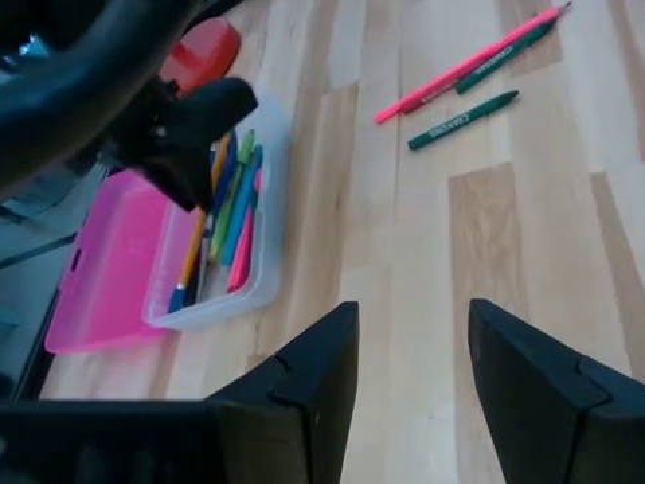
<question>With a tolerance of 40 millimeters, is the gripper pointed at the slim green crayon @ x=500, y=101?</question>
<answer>no</answer>
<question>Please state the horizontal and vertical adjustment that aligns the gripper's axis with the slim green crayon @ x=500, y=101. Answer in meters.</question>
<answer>It's 0.079 meters to the right and 0.047 meters up.</answer>
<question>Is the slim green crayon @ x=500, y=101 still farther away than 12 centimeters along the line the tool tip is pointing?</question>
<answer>yes</answer>
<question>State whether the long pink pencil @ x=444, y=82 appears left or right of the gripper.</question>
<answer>For the long pink pencil @ x=444, y=82, it's right.</answer>
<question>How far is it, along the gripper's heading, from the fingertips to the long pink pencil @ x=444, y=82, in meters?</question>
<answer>0.281 meters from the fingertips.</answer>
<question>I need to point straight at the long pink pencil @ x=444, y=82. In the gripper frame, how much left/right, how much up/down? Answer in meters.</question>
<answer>To center the long pink pencil @ x=444, y=82 on the tool axis, the gripper moves 0.044 meters to the right and 0.060 meters up.</answer>
